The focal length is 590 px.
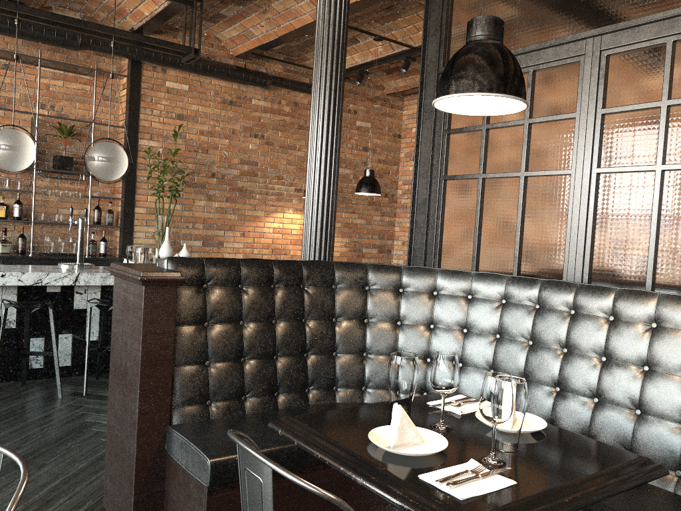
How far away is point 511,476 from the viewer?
1.55m

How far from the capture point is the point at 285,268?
2.96 m

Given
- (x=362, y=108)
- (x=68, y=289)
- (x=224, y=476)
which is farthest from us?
(x=362, y=108)

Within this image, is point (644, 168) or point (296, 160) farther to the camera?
point (296, 160)

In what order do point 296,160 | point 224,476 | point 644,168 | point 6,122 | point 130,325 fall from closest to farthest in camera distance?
point 224,476 → point 130,325 → point 644,168 → point 6,122 → point 296,160

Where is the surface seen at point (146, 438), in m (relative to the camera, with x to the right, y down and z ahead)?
(-0.81, 0.76, 2.46)

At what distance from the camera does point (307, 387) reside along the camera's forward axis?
296 cm

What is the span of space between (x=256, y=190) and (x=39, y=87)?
275 centimetres

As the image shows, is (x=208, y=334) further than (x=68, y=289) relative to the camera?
No

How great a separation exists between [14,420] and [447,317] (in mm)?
2897

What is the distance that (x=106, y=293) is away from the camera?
507 centimetres

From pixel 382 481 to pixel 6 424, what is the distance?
10.6 ft

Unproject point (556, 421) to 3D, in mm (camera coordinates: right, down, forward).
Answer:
(939, 720, 2560)

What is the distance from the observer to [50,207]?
6.71 meters

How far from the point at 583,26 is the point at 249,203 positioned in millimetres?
5266

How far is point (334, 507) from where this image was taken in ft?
8.35

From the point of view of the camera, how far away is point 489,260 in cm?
359

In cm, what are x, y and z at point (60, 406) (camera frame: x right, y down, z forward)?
(-199, 107, 419)

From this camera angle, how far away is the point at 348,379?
119 inches

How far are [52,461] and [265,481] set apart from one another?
2.47 metres

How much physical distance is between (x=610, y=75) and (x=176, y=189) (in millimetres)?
5109

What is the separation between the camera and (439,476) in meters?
1.50
